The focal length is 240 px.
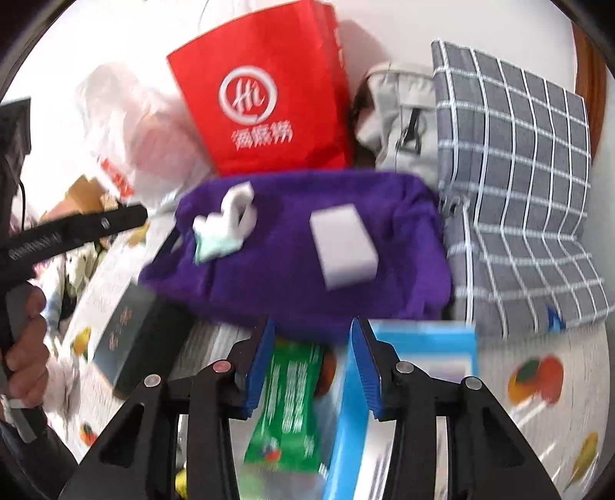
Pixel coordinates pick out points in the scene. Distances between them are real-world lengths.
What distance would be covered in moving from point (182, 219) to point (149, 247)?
106 mm

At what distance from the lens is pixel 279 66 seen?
0.691 ft

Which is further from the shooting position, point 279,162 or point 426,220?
point 279,162

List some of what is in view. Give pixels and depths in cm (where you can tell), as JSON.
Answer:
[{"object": "checked cushion", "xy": [519, 173]}, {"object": "grey pouch", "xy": [399, 115], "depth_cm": 24.5}, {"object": "blue box", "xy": [351, 423], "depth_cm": 11.1}, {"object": "green packet", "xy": [288, 404], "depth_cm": 16.0}]

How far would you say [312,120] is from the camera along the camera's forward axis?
0.877 feet

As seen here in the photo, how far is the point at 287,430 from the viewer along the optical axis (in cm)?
14.3

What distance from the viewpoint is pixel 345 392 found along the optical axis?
124 mm

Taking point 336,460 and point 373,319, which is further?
point 373,319

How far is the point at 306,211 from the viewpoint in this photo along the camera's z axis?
0.998 feet

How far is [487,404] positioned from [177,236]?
371 mm

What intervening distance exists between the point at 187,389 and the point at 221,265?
0.223 m

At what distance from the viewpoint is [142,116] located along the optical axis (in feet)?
0.829

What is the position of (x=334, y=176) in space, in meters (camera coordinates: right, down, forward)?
(0.029, -0.112, 0.297)

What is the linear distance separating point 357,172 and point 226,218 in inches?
6.88

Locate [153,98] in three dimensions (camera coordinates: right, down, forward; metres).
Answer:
(-0.282, -0.290, 0.272)

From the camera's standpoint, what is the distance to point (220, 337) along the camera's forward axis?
22.3 cm

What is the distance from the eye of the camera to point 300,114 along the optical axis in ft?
0.863
